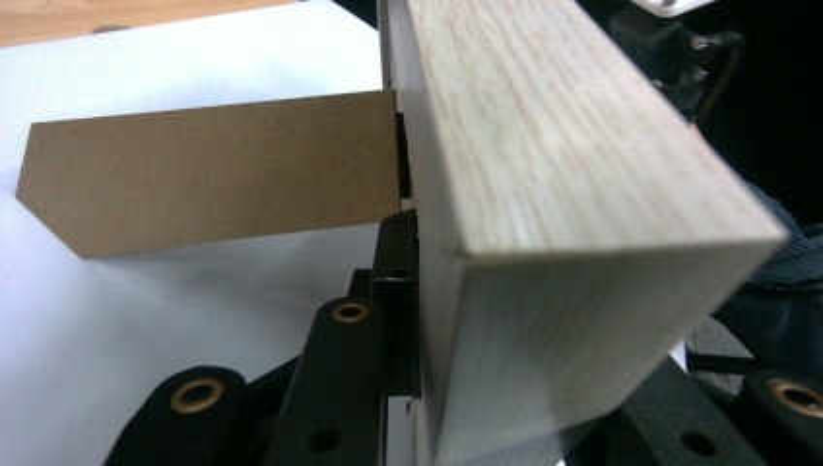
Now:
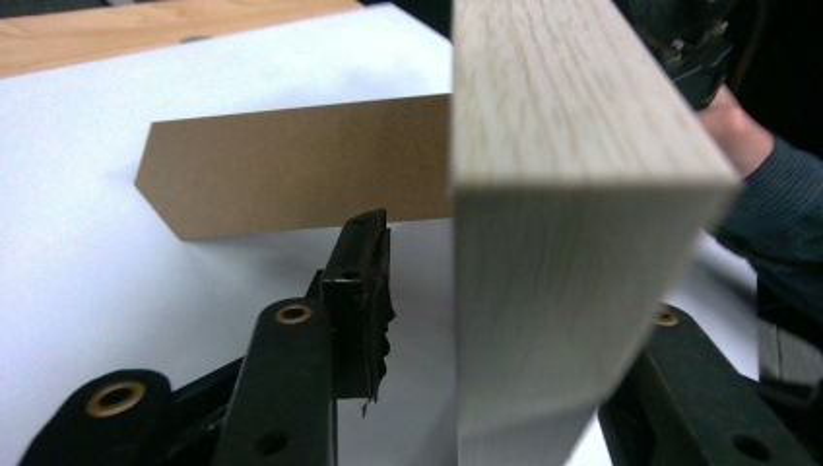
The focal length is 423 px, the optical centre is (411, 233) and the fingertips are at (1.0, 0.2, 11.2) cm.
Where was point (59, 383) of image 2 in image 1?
out of view
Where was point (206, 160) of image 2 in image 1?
[105, 165]
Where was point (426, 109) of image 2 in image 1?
[357, 108]
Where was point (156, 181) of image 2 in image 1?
[43, 191]
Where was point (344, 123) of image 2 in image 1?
[267, 123]
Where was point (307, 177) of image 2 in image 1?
[229, 183]
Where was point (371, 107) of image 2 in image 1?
[297, 106]
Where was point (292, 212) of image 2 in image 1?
[214, 222]
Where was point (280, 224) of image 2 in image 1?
[201, 235]
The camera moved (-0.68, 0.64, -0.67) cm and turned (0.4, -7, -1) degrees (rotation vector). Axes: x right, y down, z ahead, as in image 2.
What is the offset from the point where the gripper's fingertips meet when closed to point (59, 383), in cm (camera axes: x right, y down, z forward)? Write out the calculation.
Match in image 1: out of view, so can't triangulate
Estimated depth ≈ 16.5 cm
Right of the camera ≈ -13.9 cm
Down from the camera ≈ 5.9 cm
From the fingertips = (right, down, depth) − fingertips = (-13.9, 5.9, 16.5) − (1.0, 0.2, 11.2) = (-14.9, 5.7, 5.3) cm
Between the fingers? no
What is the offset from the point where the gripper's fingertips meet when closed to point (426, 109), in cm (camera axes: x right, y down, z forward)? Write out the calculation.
Match in image 1: (357, 108)
Lens distortion: small
With the camera's turn undone = (357, 108) rotated by (-0.4, 7, 1) degrees = (411, 112)
Disparity in x = 411 − 426 = -15 px
Pixels from centre = 411 − 411 = 0 px
Depth = (focal length × move right − pixels from centre × move ahead) ÷ disparity = (423 × (-0.68) − 0 × (-0.67)) ÷ (-15) = (-287.64 − 0) ÷ (-15) = -287.64 ÷ (-15) = 19.2 cm
Right of the camera = (x − centre x) × depth ÷ focal length = (426 − 411) × 19.2 ÷ 423 = 0.7 cm
Down from the camera = (y − centre y) × depth ÷ focal length = (109 − 233) × 19.2 ÷ 423 = -5.6 cm
From the fingertips = (right, down, depth) − fingertips = (0.7, -5.6, 19.2) − (1.0, 0.2, 11.2) = (-0.3, -5.8, 8.0) cm
Between the fingers? no
